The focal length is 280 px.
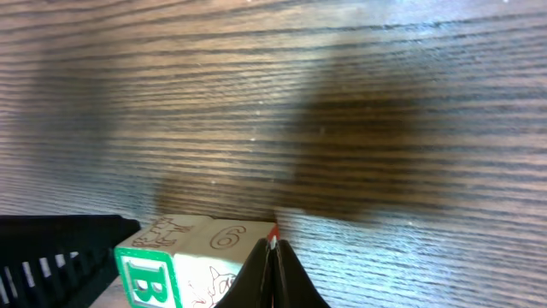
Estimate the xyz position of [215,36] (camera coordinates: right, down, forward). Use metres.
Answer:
(-0.021, -0.045, 0.107)

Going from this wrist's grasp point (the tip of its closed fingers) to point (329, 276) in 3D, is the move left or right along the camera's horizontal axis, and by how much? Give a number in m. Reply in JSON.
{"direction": "right", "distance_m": 0.024}

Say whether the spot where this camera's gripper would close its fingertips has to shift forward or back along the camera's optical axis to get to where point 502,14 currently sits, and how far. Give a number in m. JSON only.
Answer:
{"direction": "back", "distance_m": 0.018}

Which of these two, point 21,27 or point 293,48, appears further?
point 21,27

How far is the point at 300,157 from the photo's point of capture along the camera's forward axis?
0.351 ft

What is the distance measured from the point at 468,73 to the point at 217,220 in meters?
0.108

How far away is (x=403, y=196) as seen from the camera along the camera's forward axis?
0.319 feet

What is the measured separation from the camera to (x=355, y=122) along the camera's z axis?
97mm

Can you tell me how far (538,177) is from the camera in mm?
83

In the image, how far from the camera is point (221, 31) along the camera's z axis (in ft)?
0.347

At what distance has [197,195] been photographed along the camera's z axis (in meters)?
0.128

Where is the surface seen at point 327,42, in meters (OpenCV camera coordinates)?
(0.019, -0.038, 0.094)

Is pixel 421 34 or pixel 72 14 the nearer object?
pixel 421 34

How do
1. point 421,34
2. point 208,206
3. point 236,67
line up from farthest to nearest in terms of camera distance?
point 208,206 → point 236,67 → point 421,34

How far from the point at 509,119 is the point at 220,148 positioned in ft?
0.327

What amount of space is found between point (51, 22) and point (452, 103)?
0.177m

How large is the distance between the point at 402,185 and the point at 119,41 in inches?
5.19

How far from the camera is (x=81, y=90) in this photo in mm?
137

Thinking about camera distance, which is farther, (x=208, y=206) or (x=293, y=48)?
(x=208, y=206)

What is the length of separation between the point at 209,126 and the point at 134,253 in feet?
0.190

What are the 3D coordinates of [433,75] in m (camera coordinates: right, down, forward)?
(0.051, -0.024, 0.086)

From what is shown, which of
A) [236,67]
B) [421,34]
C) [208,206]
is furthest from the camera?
[208,206]

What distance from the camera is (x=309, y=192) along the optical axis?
0.109 meters

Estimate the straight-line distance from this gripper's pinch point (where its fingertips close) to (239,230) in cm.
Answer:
2.2

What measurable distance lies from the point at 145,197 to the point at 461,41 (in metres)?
0.144

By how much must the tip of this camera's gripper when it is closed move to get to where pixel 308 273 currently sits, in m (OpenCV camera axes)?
(0.016, 0.016, 0.023)

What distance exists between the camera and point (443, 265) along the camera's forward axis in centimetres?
9.8
